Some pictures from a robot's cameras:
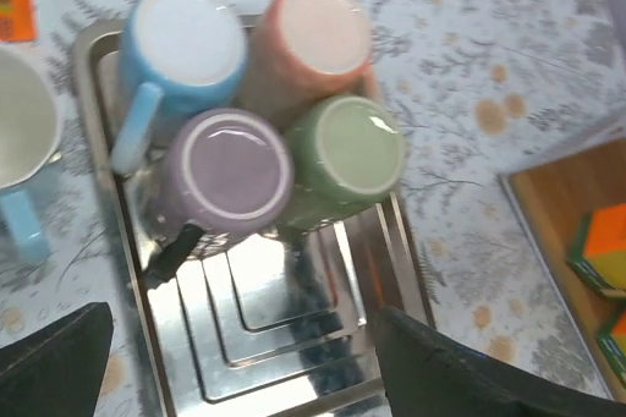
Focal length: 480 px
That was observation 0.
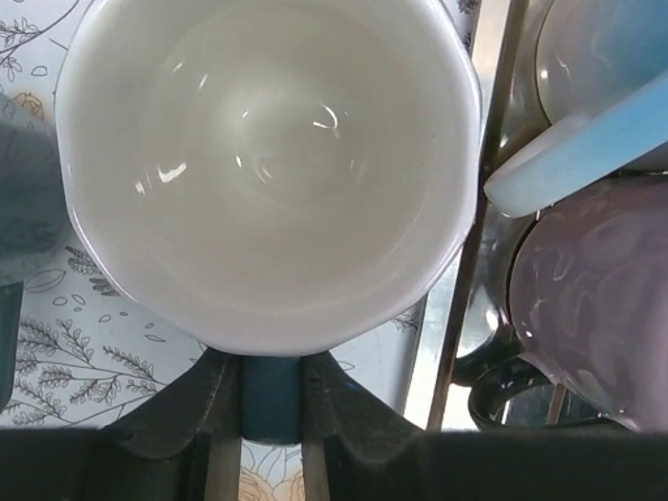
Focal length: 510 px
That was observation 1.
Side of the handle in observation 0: left.
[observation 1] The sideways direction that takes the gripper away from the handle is left.
